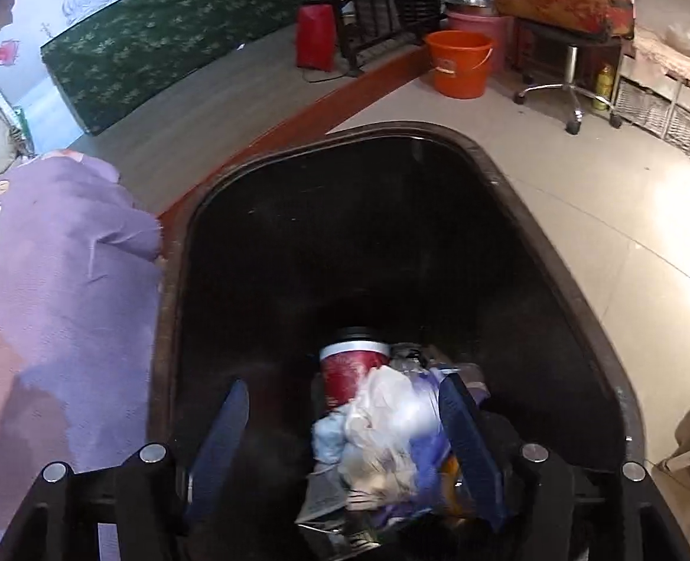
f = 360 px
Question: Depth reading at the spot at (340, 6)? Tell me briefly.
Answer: Maybe 113.4 cm.

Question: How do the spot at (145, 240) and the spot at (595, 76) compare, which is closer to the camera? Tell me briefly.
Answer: The spot at (145, 240) is closest.

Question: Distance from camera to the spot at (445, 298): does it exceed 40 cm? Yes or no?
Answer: no

